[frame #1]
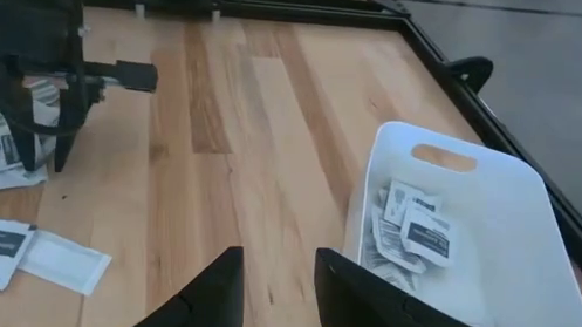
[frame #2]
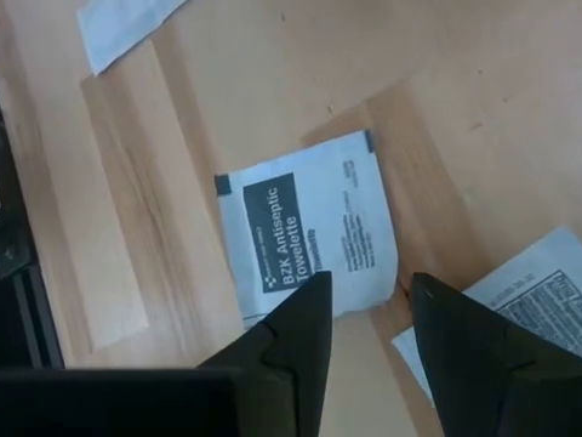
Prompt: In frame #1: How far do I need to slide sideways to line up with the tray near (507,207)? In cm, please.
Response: 21.5 right

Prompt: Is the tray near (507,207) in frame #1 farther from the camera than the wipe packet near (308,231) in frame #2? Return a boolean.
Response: True

